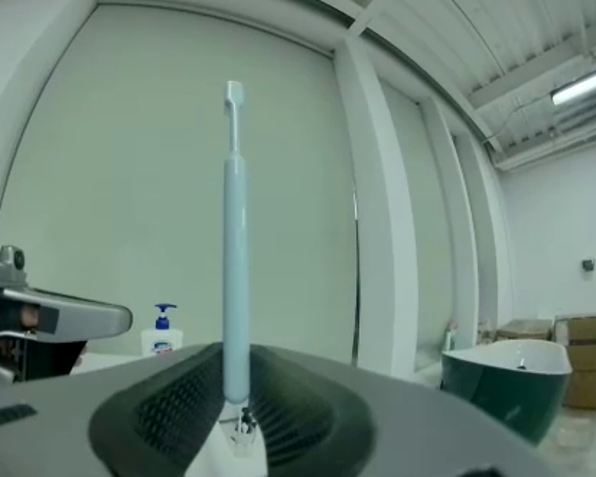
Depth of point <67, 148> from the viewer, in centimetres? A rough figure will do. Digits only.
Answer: 46
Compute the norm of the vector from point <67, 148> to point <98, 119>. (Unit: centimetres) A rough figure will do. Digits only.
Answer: 16
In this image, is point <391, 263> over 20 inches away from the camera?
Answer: Yes.
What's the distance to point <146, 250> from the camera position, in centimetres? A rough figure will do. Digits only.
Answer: 60
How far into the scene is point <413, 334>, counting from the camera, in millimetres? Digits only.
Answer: 959
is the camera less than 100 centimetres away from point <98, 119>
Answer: Yes.
